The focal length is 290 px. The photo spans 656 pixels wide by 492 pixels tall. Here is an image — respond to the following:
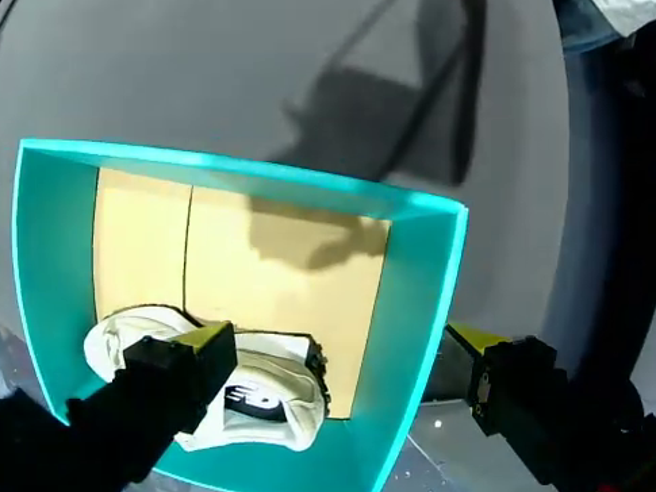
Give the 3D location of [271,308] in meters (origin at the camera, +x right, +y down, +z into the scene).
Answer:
(-0.062, 0.068, 0.301)

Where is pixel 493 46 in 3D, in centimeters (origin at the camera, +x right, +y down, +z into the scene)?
(22.7, -27.8, 27.9)

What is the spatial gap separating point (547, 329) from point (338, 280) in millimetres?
356

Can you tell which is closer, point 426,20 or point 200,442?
point 200,442

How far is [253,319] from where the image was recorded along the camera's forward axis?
301mm

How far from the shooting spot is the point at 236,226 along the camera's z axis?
0.941 ft

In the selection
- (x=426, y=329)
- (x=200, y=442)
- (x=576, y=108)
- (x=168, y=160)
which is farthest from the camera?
(x=576, y=108)

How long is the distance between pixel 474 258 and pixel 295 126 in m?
0.259

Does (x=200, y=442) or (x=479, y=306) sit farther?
(x=479, y=306)

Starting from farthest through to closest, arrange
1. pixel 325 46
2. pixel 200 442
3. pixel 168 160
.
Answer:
1. pixel 325 46
2. pixel 200 442
3. pixel 168 160

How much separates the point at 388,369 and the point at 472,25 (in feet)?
1.462

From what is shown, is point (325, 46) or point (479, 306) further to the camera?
point (479, 306)

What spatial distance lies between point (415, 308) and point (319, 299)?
123 millimetres

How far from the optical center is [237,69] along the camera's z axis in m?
0.266

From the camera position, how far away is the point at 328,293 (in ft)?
0.995

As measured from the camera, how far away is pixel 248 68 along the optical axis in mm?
267

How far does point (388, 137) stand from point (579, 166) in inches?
13.34

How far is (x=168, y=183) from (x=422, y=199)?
0.259 m

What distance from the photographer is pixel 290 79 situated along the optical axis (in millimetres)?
272

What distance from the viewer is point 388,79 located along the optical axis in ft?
0.917

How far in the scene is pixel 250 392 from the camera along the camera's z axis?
8.92 inches

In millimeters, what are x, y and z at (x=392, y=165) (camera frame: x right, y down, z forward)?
(69, -86, 294)

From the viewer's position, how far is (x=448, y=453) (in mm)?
201
